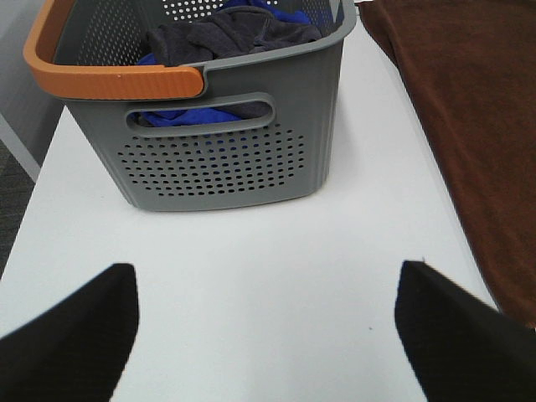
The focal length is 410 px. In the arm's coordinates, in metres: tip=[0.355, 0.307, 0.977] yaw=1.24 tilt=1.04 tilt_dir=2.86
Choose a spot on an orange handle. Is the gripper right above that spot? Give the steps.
Orange handle: pixel (118, 80)
Spot straight below the gripper: below the picture
Offset right in the picture ≈ -0.110 m
Offset up in the picture ≈ 0.195 m
Picture right, in the arm's axes = (cos(yaw), sin(yaw)) = (cos(1.24), sin(1.24)) = (0.325, 0.946)
Picture up, in the arm's axes = (-sin(yaw), cos(yaw)) = (-0.946, 0.325)
Move = offset right × picture right + offset up × picture up = -0.110 × (0.325, 0.946) + 0.195 × (-0.946, 0.325) = (-0.220, -0.041) m
Goal = tip + move = (0.355, 0.307) + (-0.220, -0.041) = (0.135, 0.266) m
Distance to move = √((-0.220)² + (-0.041)²) = 0.224 m
Lined up (within 0.02 m)? 0.224 ≥ 0.02, so no
